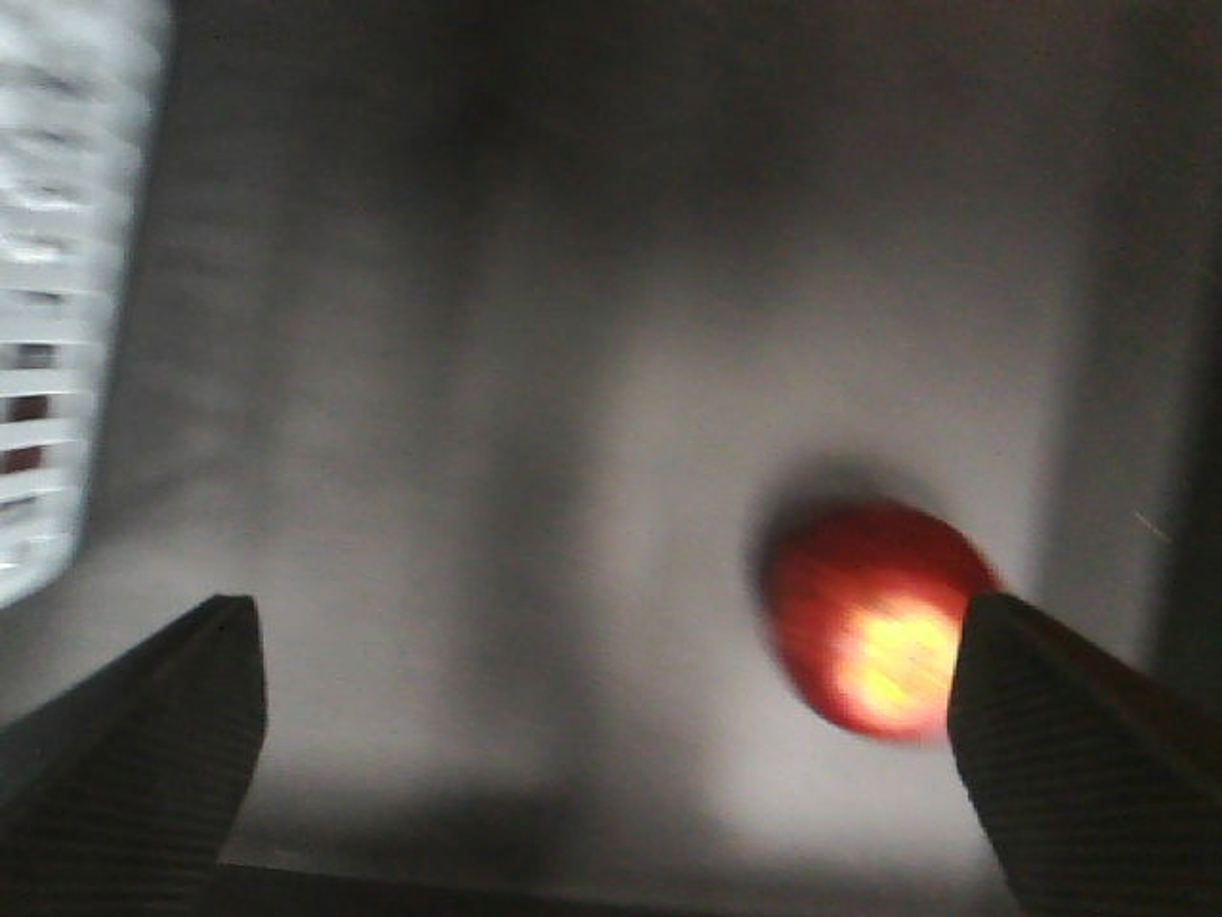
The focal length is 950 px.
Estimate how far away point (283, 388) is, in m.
0.347
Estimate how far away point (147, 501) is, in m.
0.349
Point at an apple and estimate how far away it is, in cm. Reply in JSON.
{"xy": [879, 623], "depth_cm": 27.6}
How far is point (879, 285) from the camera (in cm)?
34.2
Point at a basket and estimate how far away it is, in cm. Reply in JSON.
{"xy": [60, 285], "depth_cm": 28.4}
